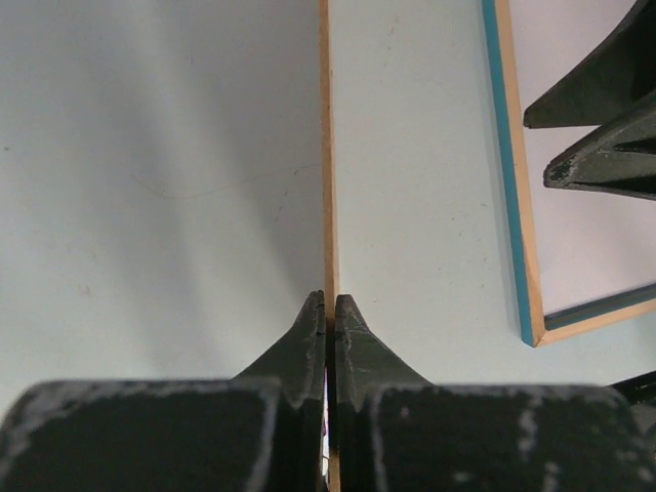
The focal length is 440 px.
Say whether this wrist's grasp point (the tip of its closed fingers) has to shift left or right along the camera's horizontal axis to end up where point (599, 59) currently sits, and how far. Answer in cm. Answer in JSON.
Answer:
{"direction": "right", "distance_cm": 16.9}

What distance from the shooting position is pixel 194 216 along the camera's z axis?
39.0 centimetres

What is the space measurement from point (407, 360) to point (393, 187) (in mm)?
178

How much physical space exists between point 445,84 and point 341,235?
17.5 centimetres

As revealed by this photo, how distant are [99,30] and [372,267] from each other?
0.307 metres

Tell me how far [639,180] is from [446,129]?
23.0 cm

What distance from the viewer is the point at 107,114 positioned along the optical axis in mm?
364

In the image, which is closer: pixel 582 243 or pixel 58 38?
pixel 58 38

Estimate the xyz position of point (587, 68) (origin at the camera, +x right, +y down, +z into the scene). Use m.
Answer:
(0.166, -0.114, 0.276)

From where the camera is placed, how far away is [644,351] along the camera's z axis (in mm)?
516

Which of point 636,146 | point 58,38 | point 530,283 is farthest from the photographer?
point 530,283

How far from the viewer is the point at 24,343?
376 mm

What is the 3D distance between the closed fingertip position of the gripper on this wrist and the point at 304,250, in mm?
266

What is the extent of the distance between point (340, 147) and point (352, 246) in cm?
9.4

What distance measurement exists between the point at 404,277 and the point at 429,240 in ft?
0.147

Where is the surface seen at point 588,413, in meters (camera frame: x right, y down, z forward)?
(0.019, 0.012, 0.031)

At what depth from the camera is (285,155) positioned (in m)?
0.398

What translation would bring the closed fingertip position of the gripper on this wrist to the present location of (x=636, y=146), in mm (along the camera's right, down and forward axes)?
(145, -67, 56)

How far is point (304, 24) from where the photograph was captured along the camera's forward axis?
385 millimetres

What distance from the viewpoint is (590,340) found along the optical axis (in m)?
0.498

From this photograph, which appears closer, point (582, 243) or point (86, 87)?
point (86, 87)

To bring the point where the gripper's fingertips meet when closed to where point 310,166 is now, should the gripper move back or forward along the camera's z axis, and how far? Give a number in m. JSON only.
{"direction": "forward", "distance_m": 0.254}

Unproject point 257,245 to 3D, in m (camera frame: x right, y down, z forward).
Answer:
(-0.064, 0.000, 0.404)

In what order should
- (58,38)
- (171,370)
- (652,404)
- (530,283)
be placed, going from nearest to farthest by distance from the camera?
(58,38), (171,370), (530,283), (652,404)

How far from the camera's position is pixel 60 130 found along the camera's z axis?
359 mm

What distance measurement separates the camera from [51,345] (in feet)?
1.248

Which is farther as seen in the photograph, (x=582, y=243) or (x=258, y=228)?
(x=582, y=243)
